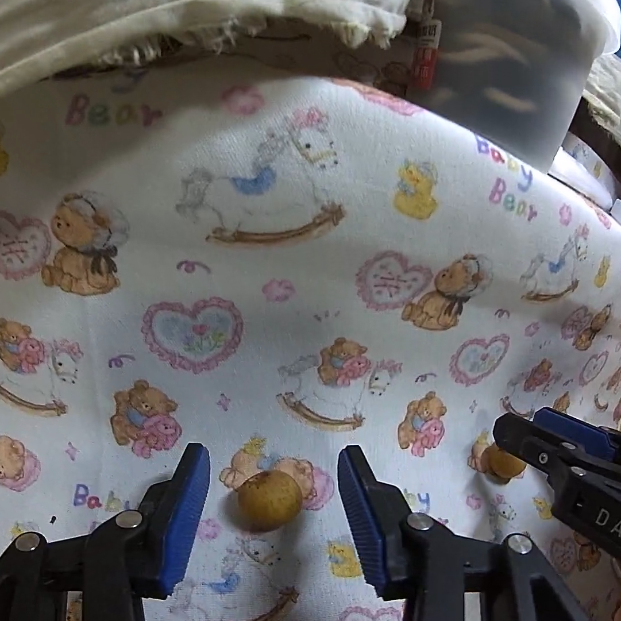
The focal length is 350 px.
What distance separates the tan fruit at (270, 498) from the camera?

4.8 inches.

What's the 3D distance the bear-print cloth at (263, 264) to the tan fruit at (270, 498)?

3.2 inches.

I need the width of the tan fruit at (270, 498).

0.9 inches.

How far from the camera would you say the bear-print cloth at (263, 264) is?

4.3 inches.

